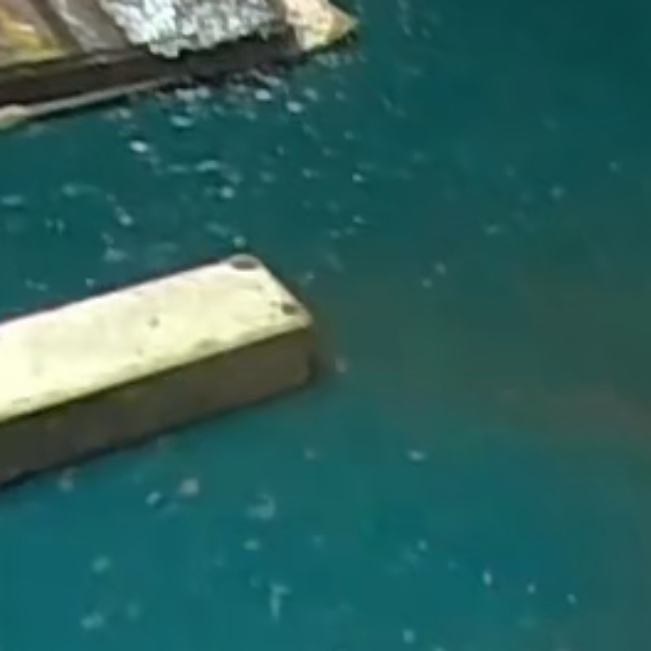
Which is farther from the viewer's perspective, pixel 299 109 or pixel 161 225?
pixel 299 109

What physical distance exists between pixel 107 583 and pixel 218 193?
0.137 m

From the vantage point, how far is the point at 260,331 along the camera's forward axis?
289 mm

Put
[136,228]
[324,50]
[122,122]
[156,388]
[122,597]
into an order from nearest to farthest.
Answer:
1. [122,597]
2. [156,388]
3. [136,228]
4. [122,122]
5. [324,50]

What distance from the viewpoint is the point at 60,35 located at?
0.403m

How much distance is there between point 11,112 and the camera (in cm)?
37.4

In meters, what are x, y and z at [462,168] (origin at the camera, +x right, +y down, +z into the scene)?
(0.037, -0.042, 0.381)

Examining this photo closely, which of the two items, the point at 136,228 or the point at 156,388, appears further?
the point at 136,228

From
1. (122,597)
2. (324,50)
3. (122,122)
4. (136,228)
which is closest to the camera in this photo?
(122,597)

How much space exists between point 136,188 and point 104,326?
8.4cm

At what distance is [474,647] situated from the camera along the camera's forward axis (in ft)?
0.817

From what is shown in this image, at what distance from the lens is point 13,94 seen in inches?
14.71

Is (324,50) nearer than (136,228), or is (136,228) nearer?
(136,228)

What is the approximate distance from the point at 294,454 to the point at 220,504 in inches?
0.82

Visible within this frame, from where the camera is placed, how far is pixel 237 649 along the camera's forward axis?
24.5 cm

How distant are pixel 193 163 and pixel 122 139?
0.022 m

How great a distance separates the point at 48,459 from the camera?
271 mm

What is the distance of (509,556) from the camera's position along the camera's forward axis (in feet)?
0.882

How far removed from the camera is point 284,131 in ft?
1.282

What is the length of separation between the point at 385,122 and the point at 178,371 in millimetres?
147

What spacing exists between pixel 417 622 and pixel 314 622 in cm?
1.9

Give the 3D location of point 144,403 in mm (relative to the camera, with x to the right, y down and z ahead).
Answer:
(-36, 15, 277)

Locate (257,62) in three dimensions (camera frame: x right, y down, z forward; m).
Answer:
(-0.019, -0.074, 0.407)
